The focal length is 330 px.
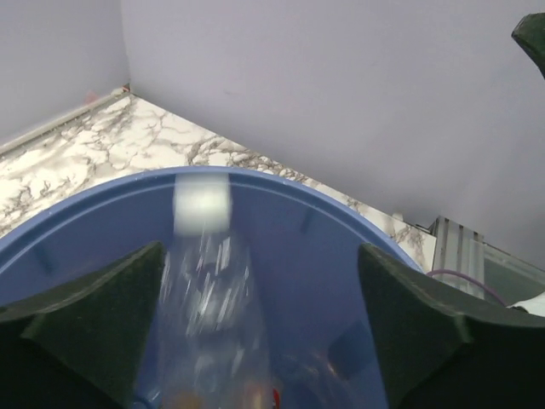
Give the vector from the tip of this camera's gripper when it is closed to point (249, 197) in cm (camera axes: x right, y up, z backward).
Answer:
(-1.1, 2.7, -8.1)

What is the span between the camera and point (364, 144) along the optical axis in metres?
0.624

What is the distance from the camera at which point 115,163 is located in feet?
1.919

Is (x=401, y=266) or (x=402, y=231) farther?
(x=402, y=231)

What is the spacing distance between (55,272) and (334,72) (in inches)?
20.52

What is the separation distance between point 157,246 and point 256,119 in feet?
1.911

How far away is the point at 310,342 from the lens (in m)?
0.283

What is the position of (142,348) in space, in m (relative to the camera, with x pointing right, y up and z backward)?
(-0.051, -0.054, -0.126)

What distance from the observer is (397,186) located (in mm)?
650

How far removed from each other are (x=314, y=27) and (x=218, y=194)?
440mm

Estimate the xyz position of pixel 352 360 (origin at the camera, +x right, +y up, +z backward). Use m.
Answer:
(0.057, -0.112, -0.244)

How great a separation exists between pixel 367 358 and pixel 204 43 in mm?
621

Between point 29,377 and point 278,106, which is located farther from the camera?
point 278,106

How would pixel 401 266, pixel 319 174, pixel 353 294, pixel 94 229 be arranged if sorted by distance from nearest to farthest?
pixel 401 266
pixel 94 229
pixel 353 294
pixel 319 174

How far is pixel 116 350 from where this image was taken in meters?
0.105

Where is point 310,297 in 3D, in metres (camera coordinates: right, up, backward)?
(0.028, -0.071, -0.266)

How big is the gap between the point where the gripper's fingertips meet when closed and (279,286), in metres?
0.137

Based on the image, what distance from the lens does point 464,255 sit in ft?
1.985

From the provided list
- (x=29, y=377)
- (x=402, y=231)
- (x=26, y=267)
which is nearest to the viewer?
(x=29, y=377)

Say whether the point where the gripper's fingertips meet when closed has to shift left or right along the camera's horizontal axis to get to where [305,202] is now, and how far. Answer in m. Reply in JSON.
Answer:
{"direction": "right", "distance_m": 0.027}

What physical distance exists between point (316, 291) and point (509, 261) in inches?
21.57

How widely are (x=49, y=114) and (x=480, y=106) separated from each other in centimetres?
75.3

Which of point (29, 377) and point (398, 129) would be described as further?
point (398, 129)

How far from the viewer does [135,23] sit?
2.211ft

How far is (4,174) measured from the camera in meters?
0.520

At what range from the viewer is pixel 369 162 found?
2.106ft

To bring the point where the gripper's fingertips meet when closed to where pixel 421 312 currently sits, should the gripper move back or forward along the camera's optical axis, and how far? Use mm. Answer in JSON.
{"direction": "back", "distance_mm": 63}
